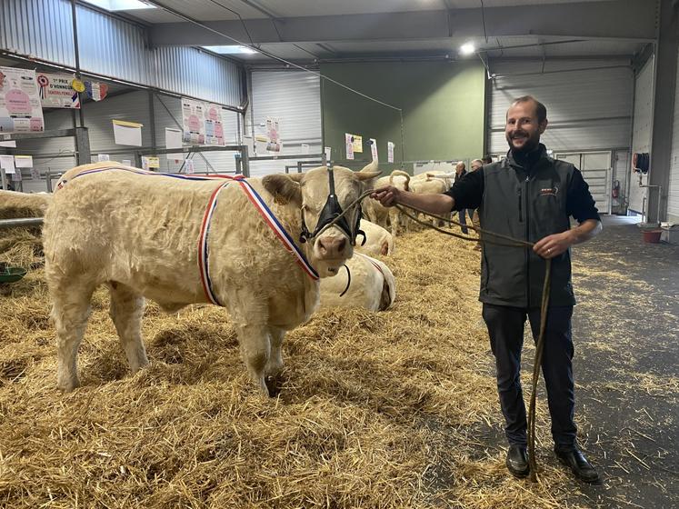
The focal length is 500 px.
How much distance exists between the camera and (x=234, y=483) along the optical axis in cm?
211

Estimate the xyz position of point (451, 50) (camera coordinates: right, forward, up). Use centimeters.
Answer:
(402, 1784, 734)

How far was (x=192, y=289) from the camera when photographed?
2.93m

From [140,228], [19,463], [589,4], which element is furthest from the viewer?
[589,4]

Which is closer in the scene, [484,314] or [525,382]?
[484,314]

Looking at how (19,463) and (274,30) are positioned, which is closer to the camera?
(19,463)

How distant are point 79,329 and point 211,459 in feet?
4.72

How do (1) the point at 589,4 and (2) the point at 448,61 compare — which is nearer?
(1) the point at 589,4

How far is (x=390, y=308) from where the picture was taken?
17.0 ft

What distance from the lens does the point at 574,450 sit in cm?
245

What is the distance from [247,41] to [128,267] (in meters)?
12.1

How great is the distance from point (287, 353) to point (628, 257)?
7.18 metres

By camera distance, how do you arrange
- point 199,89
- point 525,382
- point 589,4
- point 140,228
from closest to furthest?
point 140,228 → point 525,382 → point 589,4 → point 199,89

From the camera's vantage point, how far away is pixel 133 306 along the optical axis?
132 inches

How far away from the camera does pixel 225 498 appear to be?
2029mm

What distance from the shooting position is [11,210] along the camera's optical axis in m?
5.55

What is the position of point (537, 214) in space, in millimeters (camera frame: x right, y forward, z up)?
(935, 2340, 187)

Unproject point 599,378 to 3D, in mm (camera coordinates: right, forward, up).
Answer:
(1874, 3574, -894)

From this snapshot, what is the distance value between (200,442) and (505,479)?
1456 millimetres

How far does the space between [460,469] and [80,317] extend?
7.95 feet

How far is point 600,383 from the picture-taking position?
3498 millimetres

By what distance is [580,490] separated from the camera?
230 cm

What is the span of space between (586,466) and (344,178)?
6.10 ft
